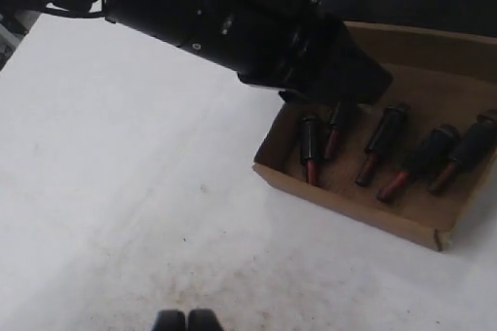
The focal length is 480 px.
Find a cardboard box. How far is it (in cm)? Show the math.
Position in the image: (443, 72)
Edges: (352, 217), (426, 30)
Span in the image = √((426 − 352)² + (217 − 30)²) = 201 px
True span ≈ 15.6 cm
Depth = focal length × true span / span in the image = 480 × 15.6 / 201 = 37.3 cm
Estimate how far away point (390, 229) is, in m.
0.353
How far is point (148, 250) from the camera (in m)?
0.473
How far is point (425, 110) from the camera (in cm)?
39.0
